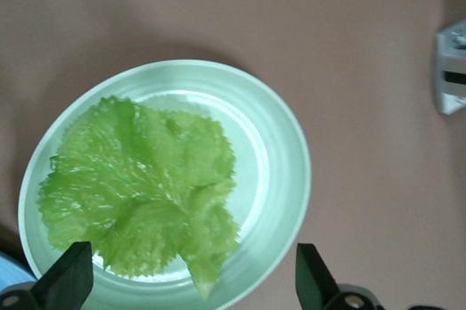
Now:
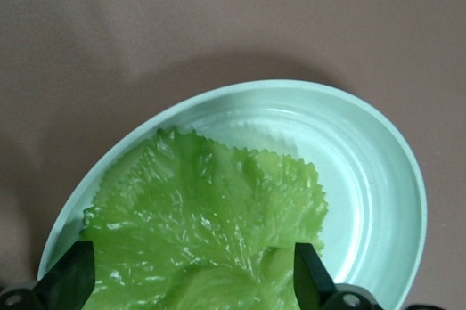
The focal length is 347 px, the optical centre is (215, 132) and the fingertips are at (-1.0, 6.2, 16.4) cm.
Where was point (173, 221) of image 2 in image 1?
[114, 161]
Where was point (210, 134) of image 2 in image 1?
[141, 101]
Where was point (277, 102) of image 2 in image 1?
[191, 77]
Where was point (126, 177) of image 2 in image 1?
[78, 130]
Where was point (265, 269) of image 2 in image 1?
[192, 203]
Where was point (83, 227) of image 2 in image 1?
[50, 171]
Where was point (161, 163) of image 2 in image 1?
[104, 121]
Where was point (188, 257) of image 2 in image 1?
[130, 191]
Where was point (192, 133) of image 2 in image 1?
[128, 100]
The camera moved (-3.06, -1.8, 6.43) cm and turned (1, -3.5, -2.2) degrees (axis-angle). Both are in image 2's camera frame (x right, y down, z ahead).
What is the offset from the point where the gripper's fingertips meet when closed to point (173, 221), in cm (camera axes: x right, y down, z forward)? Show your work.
Same point in image 1: (114, 161)
Lens distortion: small
Without the rotation = (114, 161) rotated by (-1, 3.5, 2.2) degrees = (135, 163)
Parallax in y = 163 - 221 = -58 px
Pixels from centre = 163 - 132 = 31 px
Depth = (focal length * move down - pixels from centre * move ahead) / parallax = (347 * (-1.8) - 31 * 6.43) / (-58) = (-624.6 - 199.33) / (-58) = -823.93 / (-58) = 14.2 cm
Right of the camera = (x - centre x) * depth / focal length = (173 - 215) * 14.2 / 347 = -1.7 cm
Down from the camera = (y - centre y) * depth / focal length = (221 - 132) * 14.2 / 347 = 3.6 cm
Offset = (right, down, depth) - fingertips = (-1.7, 3.6, 14.2) - (-1.0, 6.2, 16.4) = (-0.7, -2.6, -2.2) cm
Between the fingers? no
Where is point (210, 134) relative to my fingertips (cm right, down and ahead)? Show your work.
Same point in image 1: (141, 101)
Lens distortion: small
Without the rotation = (141, 101) rotated by (-1, 3.5, 2.2) degrees = (164, 105)
Parallax in x = 164 - 210 = -46 px
Pixels from centre = 164 - 215 = -51 px
Depth = (focal length * move right - pixels from centre * move ahead) / parallax = (347 * (-3.06) - (-51) * 6.43) / (-46) = (-1061.82 - (-327.93)) / (-46) = -733.89 / (-46) = 16.0 cm
Right of the camera = (x - centre x) * depth / focal length = (210 - 215) * 16.0 / 347 = -0.2 cm
Down from the camera = (y - centre y) * depth / focal length = (134 - 132) * 16.0 / 347 = 0.1 cm
Offset = (right, down, depth) - fingertips = (-0.2, 0.1, 16.0) - (-1.0, 6.2, 16.4) = (0.8, -6.1, -0.4) cm
Between the fingers? no
